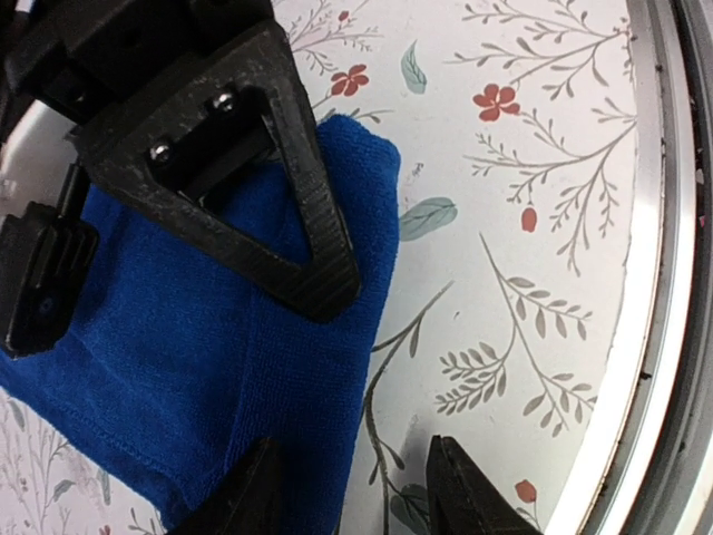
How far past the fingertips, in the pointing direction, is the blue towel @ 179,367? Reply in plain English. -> In the pointing direction, the distance still to close between the jaws and the blue towel @ 179,367 is 0.037 m.
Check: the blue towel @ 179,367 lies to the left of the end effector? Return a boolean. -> True
